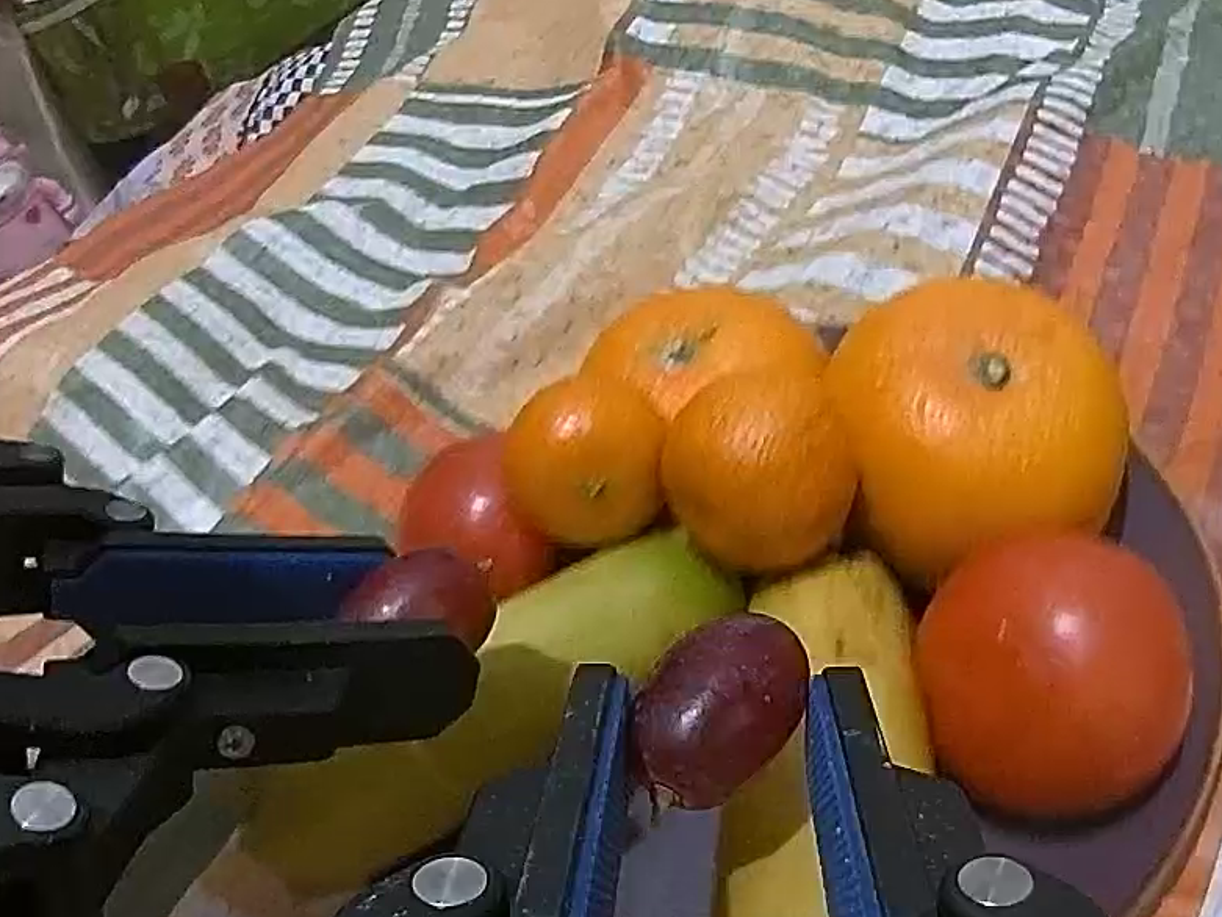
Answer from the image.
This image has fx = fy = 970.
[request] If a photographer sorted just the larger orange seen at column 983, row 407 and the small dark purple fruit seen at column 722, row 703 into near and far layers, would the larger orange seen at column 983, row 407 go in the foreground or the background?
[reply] the background
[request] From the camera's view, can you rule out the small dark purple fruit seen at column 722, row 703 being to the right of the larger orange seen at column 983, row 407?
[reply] yes
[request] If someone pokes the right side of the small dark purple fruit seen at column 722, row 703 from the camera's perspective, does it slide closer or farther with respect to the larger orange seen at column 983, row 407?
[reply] farther
